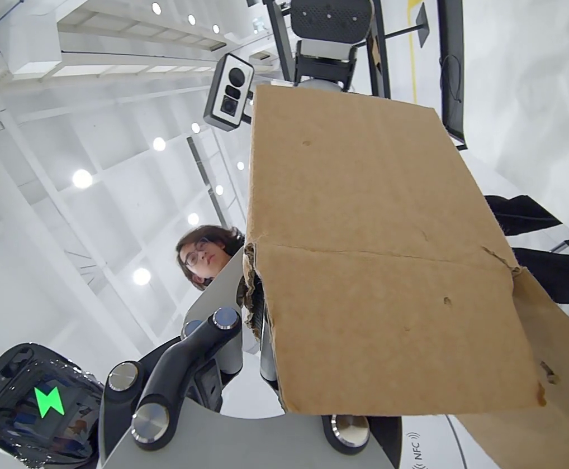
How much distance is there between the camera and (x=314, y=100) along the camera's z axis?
13.0cm

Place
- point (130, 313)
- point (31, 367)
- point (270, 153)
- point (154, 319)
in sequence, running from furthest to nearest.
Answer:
point (154, 319), point (130, 313), point (31, 367), point (270, 153)

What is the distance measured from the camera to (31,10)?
195.2 cm

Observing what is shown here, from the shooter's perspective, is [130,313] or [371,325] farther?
[130,313]

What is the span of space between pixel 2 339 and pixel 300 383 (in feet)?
11.286

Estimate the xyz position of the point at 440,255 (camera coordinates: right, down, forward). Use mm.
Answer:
(49, 7, 89)

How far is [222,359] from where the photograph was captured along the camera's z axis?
0.082 meters

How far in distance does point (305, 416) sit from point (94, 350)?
3.759m

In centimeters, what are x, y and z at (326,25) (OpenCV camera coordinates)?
(2.9, -14.9, 19.1)

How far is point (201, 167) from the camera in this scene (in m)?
4.744

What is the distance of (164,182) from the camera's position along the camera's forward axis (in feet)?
13.216

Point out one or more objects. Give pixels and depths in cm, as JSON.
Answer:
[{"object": "carton", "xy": [379, 267], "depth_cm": 8.2}]

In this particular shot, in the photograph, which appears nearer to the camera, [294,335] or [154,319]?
[294,335]

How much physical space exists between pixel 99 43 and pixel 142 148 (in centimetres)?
140.1

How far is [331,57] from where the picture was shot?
21.1 cm

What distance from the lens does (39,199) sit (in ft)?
8.235

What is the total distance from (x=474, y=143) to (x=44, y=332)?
359.0 cm

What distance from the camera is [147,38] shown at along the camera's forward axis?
3.988m
